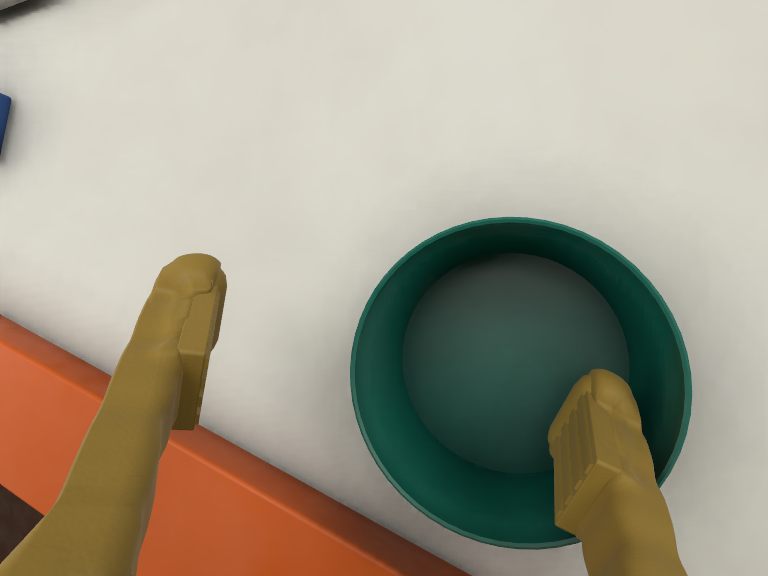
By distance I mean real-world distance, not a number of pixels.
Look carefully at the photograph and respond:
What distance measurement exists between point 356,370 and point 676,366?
8.5 centimetres

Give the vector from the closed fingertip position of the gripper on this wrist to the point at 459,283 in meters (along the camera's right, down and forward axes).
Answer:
(0.025, -0.021, 0.038)

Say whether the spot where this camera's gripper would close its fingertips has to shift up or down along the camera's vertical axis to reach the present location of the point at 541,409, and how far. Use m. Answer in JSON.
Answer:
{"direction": "down", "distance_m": 0.024}

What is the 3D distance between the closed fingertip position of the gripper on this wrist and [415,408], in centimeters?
4.9

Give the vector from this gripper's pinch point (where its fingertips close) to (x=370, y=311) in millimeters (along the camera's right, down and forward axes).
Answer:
(-8, -12, 2)

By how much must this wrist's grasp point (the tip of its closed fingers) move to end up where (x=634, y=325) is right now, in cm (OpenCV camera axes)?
(7.3, -0.8, 0.5)

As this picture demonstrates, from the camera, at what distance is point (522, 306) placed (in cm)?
16.5

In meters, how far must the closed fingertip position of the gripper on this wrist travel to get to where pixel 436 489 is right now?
0.04

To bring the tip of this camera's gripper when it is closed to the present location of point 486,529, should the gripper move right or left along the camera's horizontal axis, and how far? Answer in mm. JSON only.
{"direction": "right", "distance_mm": 25}

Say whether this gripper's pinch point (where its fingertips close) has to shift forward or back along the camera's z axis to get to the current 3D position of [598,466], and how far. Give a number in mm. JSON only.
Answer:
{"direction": "back", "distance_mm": 36}

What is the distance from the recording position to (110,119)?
0.23m

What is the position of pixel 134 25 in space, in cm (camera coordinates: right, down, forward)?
(-12.3, -13.0, 22.7)

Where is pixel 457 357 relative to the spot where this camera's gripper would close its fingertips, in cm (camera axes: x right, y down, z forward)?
(2.4, 0.7, 3.7)

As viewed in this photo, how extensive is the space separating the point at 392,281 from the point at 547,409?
74 mm

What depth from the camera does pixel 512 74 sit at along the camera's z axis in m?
0.17

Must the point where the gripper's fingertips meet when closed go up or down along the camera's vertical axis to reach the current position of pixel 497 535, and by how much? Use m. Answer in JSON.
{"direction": "down", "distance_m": 0.048}

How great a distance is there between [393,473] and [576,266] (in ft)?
0.29

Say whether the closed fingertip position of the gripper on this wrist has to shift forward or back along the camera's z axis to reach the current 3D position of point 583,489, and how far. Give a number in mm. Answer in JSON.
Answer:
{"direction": "back", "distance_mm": 33}

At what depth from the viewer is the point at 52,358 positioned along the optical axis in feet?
0.70

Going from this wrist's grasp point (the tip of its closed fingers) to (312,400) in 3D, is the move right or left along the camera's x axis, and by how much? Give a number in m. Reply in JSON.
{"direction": "left", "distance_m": 0.033}
